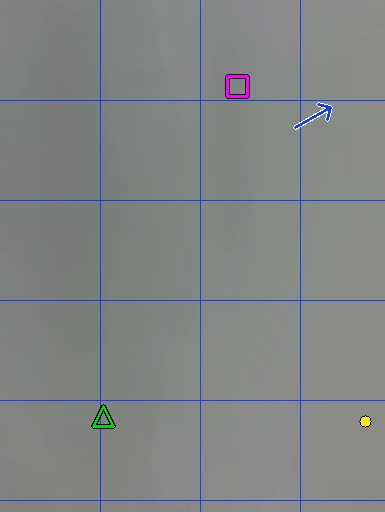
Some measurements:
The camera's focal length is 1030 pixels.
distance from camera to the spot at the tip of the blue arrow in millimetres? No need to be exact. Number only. 528
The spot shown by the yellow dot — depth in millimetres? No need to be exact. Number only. 550
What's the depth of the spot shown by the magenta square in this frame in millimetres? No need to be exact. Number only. 500
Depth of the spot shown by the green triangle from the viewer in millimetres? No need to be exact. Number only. 476
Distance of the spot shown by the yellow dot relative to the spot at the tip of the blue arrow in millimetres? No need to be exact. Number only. 163
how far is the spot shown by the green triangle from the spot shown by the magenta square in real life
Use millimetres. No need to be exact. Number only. 169
